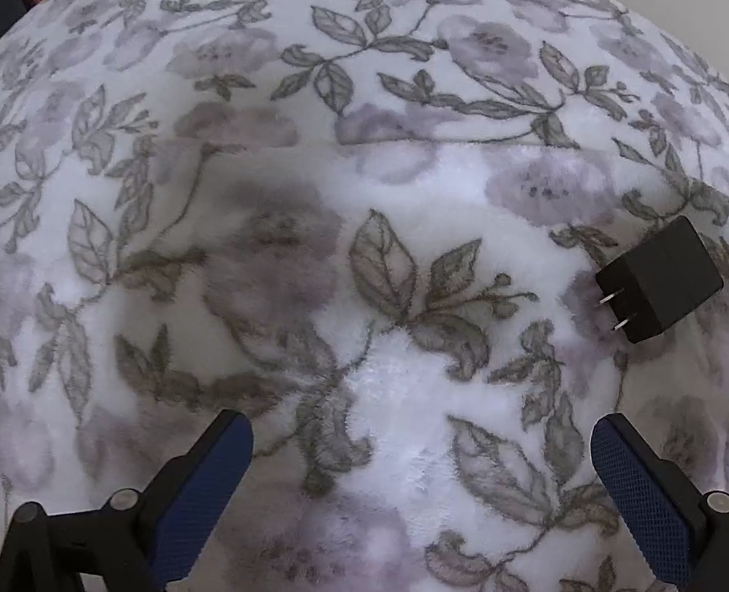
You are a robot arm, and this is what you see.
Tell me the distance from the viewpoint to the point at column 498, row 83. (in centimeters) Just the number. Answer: 20.2
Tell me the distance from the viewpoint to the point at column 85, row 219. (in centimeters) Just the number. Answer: 16.9
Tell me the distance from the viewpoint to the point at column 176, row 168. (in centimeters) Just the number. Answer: 17.6
